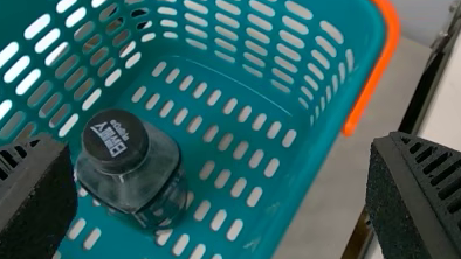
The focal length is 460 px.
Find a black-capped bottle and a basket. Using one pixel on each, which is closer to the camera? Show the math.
Black-capped bottle: pixel (135, 170), depth ≈ 30.5 cm
Basket: pixel (263, 20), depth ≈ 41.3 cm
Depths: 30.5 < 41.3
Closer to the camera: black-capped bottle
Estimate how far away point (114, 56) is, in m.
0.455
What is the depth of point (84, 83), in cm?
43.5
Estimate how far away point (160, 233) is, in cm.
42.5
